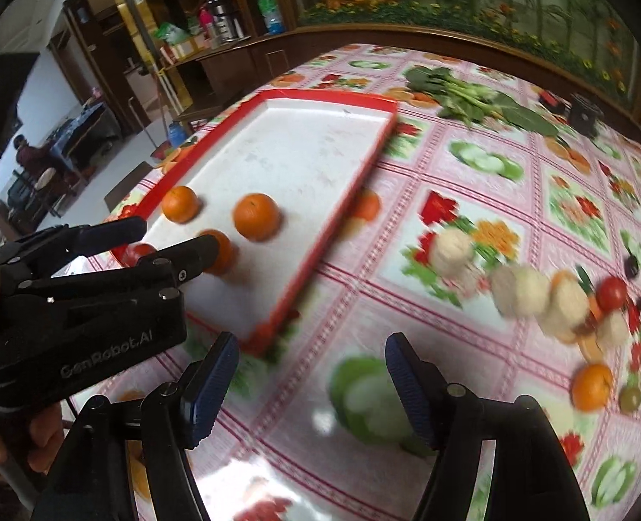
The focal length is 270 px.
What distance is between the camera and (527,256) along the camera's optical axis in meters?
0.162

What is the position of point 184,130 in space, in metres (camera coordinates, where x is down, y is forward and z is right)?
(-0.851, 1.419, -0.870)

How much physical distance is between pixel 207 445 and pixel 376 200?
222 mm

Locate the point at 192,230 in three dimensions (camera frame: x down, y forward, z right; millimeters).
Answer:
(-28, 228, -120)

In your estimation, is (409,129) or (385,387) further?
(409,129)

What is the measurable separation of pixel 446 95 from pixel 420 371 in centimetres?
38.2

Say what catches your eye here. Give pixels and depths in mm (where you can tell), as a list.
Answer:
- tabletop (398, 299): 166 mm
- loose orange (592, 387)

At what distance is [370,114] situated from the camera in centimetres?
28.4

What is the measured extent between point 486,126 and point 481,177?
0.117 m

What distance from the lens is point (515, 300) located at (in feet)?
0.413

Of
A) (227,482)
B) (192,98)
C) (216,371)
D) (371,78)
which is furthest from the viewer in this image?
(192,98)

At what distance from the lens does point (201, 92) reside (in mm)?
1612

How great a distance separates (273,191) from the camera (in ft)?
0.775

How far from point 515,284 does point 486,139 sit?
206mm

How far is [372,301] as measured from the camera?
0.168 metres

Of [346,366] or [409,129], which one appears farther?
[409,129]

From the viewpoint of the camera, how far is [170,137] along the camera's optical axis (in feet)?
4.855

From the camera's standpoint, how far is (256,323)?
17.1cm
